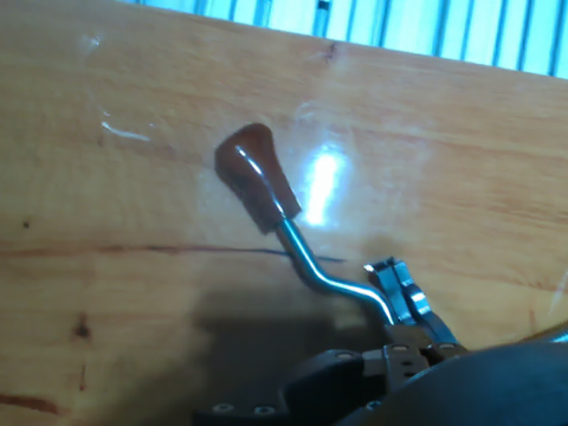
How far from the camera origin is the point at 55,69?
0.404 m

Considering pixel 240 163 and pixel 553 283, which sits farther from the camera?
pixel 553 283

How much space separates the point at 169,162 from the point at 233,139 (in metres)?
0.066

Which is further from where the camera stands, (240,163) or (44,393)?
(44,393)

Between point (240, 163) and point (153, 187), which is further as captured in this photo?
point (153, 187)

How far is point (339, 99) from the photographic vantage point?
0.406m

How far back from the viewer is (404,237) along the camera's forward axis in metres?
0.403

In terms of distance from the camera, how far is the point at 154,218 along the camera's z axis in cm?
40.1

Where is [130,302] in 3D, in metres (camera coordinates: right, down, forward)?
(-0.112, 0.065, 0.399)

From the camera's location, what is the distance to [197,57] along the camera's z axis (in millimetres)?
406

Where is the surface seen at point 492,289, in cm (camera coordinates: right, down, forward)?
(16.0, 5.9, 40.3)

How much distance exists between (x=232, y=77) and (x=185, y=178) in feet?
0.274

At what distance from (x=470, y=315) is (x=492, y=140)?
0.136 m

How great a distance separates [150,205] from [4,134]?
11.6 cm

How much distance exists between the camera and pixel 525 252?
40.4 centimetres

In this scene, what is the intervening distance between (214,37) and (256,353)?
238 millimetres

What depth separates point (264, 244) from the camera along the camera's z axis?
15.81 inches

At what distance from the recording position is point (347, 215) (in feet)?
1.323

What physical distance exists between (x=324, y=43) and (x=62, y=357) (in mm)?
302

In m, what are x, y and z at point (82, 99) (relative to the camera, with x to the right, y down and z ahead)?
(-0.148, -0.083, 0.404)

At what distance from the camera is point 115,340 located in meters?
0.397
